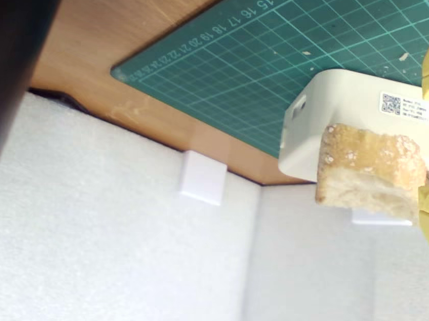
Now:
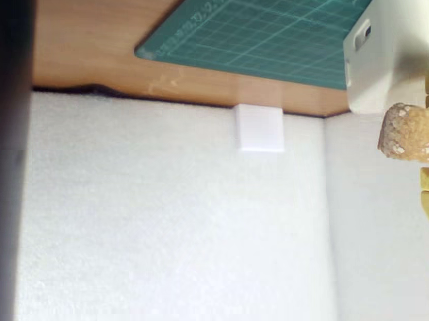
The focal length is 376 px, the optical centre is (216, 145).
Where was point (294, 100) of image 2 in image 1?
[239, 161]
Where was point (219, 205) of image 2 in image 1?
[147, 239]
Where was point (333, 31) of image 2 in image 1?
[278, 100]
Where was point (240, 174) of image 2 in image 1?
[174, 215]
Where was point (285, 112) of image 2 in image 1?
[229, 170]
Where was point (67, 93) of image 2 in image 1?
[33, 95]
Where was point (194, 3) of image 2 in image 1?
[173, 42]
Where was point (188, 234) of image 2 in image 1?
[108, 259]
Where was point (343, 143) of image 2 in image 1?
[273, 211]
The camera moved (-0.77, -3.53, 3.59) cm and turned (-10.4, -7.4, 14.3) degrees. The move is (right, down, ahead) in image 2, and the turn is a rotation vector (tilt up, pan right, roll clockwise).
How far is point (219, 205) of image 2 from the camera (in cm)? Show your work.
Match in image 1: (147, 239)
Lens distortion: small
With the camera's turn undone = (147, 239) rotated by (10.4, 7.4, -14.3) degrees = (213, 176)
Shift in y = 176 - 205 = -29 px
Pixels from centre = 176 - 145 = 31 px
Depth = (focal length · move down - pixels from centre · move ahead) / shift = (376 · (-3.53) - 31 · 3.59) / (-29) = (-1327.28 - 111.29) / (-29) = -1438.57 / (-29) = 49.6 cm
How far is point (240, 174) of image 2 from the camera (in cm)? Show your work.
Match in image 1: (174, 215)
Lens distortion: small
With the camera's turn undone = (174, 215) rotated by (10.4, 7.4, -14.3) degrees = (232, 148)
Shift in y = 148 - 174 = -26 px
Pixels from centre = 148 - 145 = 3 px
Depth = (focal length · move down - pixels from centre · move ahead) / shift = (376 · (-3.53) - 3 · 3.59) / (-26) = (-1327.28 - 10.77) / (-26) = -1338.05 / (-26) = 51.5 cm
